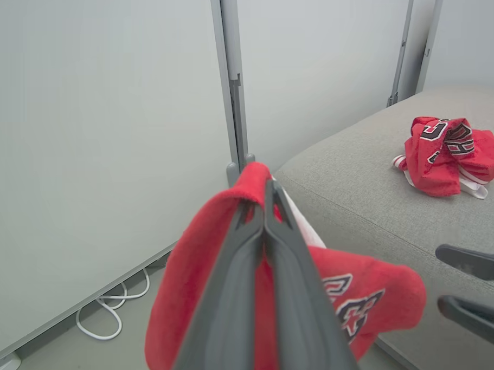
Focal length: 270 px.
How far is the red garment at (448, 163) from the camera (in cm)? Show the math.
Real size ≈ 12.8 cm
Endpoints: (433, 195), (468, 123)
Size in the image = √((468 - 433)² + (195 - 123)²) = 80 px
Depth = focal length · real size / size in the image = 270 · 12.8 / 80 = 43.2 cm
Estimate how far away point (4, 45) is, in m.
0.398
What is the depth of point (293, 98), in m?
0.940
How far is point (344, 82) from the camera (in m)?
1.126
